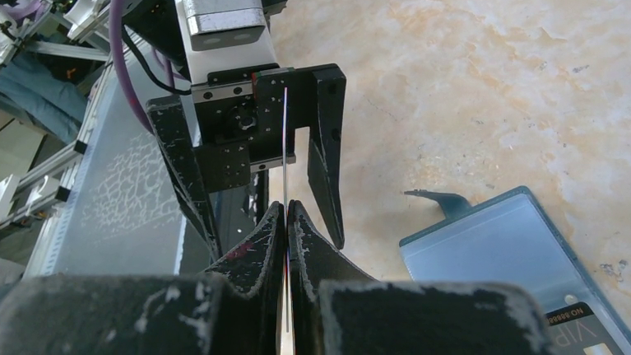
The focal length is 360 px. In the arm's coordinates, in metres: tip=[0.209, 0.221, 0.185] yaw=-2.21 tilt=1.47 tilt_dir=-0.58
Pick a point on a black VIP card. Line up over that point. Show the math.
Black VIP card: at (579, 334)
Going straight down, the gripper lands at: (414, 293)
Error right in the image ≈ 0.092 m
Error up in the image ≈ -0.039 m
Image right, in the arm's axes = (cos(yaw), sin(yaw)) = (cos(-2.21), sin(-2.21)) = (-0.597, -0.803)
Image up, in the arm's axes = (-sin(yaw), cos(yaw)) = (0.803, -0.597)
Move = error right × image right + error up × image up = 0.092 × (-0.597, -0.803) + (-0.039) × (0.803, -0.597) = (-0.086, -0.051) m
New position = tip + move = (0.209, 0.221) + (-0.086, -0.051) = (0.123, 0.170) m
Length of the move = √((-0.086)² + (-0.051)²) = 0.100 m
Lined up before moving (within 0.02 m)? 0.100 ≥ 0.02, so no
